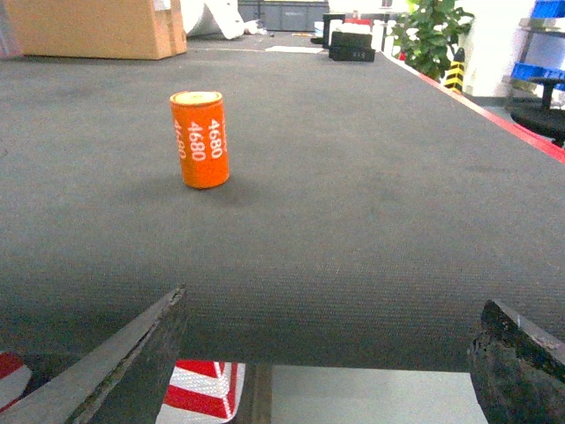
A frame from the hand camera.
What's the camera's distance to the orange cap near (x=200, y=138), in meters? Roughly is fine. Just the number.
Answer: 0.31
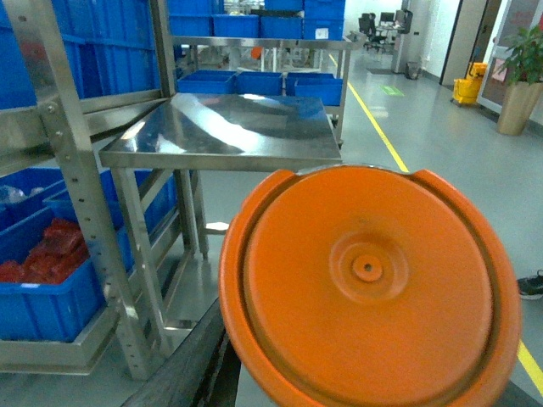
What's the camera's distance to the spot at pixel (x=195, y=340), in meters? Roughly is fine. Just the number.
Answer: 0.07
